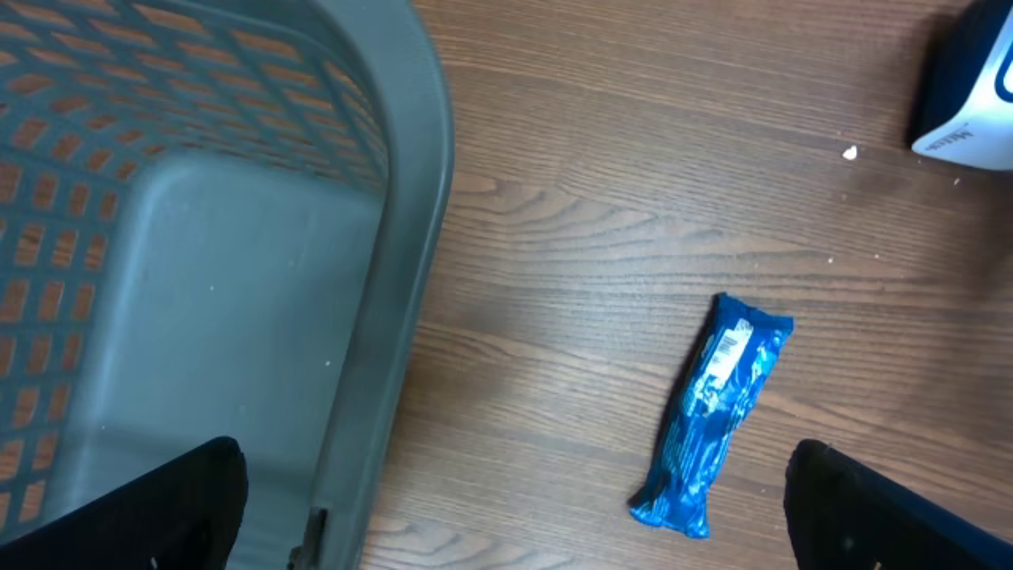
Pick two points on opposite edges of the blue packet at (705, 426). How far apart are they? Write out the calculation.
True size ≈ 18.0 cm
Opposite edges: (664, 526), (753, 310)
Size in the image = sqrt((753 - 664)^2 + (526 - 310)^2) = 234 px
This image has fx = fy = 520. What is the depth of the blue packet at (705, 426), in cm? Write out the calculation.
Distance = focal length * true size / size in the image = 520 * 18.0 / 234 = 40.0 cm
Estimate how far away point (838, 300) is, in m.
0.414
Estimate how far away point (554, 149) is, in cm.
41.6
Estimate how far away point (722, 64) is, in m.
0.416
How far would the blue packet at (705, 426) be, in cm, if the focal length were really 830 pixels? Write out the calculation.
Distance = focal length * true size / size in the image = 830 * 18.0 / 234 = 63.8 cm
